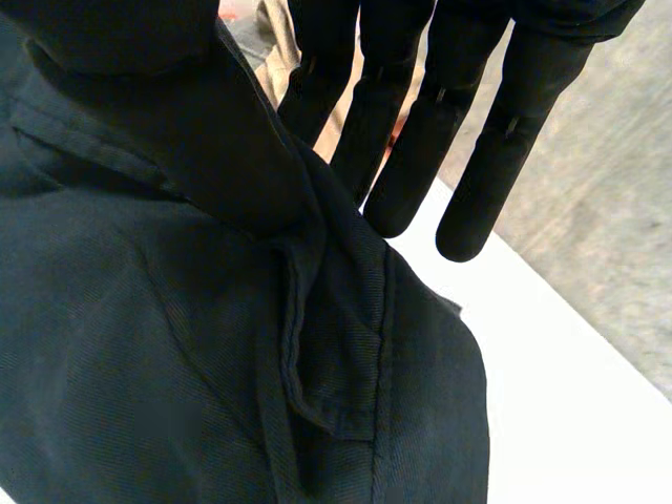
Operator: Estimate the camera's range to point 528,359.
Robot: 42.0 cm
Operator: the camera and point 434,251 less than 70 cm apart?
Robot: yes
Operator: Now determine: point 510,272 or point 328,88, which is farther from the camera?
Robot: point 510,272
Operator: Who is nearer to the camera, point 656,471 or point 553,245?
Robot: point 656,471
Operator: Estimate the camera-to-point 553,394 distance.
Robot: 39.3 cm
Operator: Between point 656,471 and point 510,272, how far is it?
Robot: 27.0 cm
